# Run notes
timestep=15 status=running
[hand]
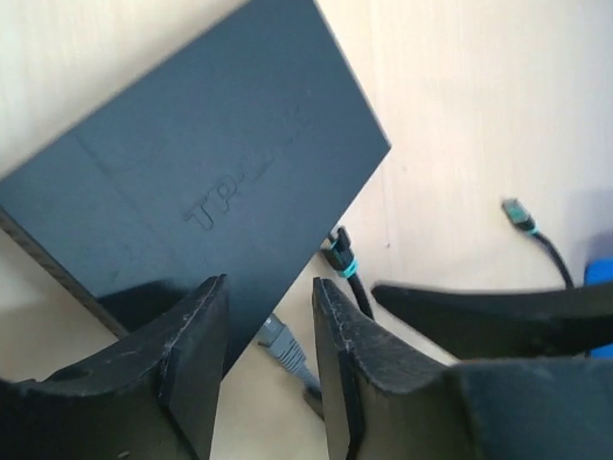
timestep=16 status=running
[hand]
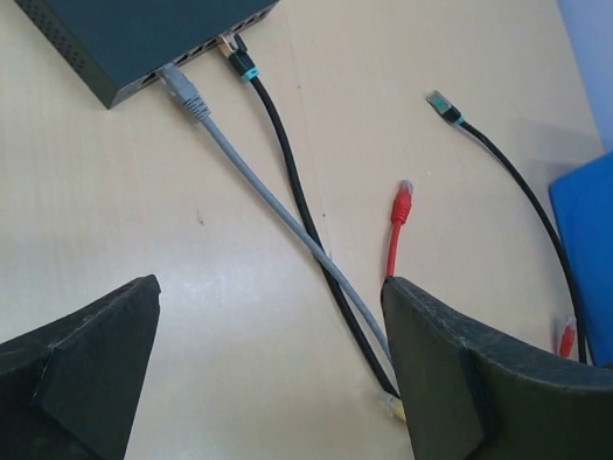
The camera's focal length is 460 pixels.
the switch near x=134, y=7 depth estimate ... 25.9 centimeters.
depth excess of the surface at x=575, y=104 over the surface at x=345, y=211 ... 34.7 centimeters.
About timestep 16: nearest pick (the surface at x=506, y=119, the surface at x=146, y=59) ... The surface at x=146, y=59.
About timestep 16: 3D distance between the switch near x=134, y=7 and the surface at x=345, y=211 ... 19.6 centimeters.
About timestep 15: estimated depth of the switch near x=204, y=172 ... 16.3 centimeters.
